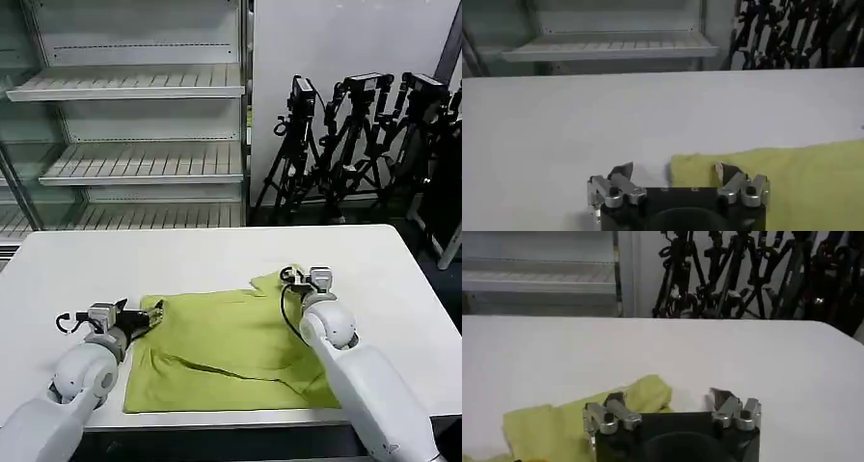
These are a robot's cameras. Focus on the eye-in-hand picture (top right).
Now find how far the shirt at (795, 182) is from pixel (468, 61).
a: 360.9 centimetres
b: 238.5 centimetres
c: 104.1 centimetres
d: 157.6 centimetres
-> c
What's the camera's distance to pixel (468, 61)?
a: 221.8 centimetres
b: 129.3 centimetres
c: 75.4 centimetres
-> c
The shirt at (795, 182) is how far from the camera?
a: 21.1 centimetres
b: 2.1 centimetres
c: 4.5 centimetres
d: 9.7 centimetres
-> a
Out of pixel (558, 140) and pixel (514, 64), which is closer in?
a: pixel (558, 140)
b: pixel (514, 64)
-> a
